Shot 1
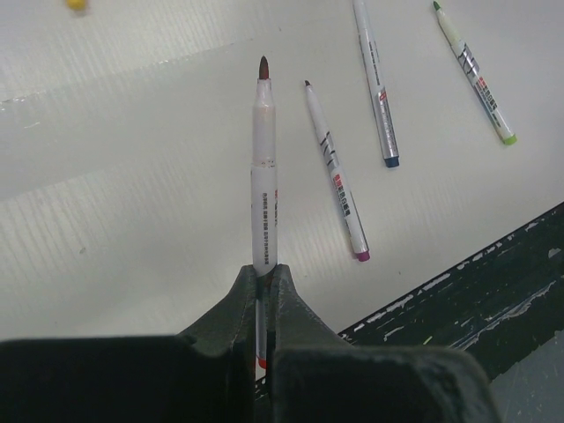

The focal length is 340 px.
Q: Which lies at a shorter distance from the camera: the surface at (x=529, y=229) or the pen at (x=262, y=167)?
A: the pen at (x=262, y=167)
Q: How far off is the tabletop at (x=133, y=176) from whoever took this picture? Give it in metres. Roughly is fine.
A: around 0.20 metres
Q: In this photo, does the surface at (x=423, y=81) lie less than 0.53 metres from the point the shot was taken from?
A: yes
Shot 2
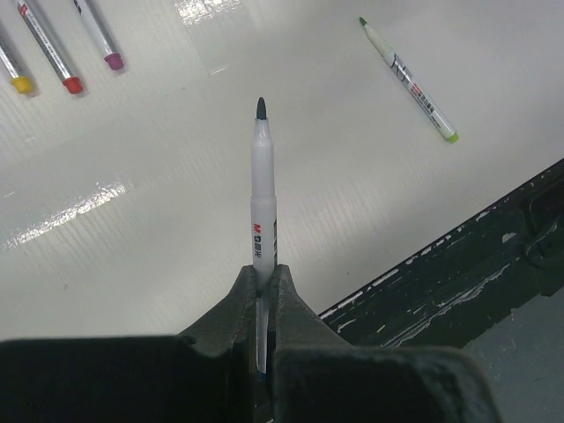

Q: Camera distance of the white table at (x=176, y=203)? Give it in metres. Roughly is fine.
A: around 0.26 metres
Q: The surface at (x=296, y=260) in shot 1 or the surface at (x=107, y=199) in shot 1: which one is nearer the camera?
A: the surface at (x=107, y=199) in shot 1
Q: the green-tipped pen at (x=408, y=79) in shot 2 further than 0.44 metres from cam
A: no
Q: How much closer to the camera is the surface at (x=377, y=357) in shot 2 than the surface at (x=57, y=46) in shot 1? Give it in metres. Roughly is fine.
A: 0.15 metres
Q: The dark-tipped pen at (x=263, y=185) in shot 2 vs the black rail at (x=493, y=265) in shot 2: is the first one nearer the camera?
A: yes
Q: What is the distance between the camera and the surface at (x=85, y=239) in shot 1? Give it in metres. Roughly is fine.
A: around 0.19 metres
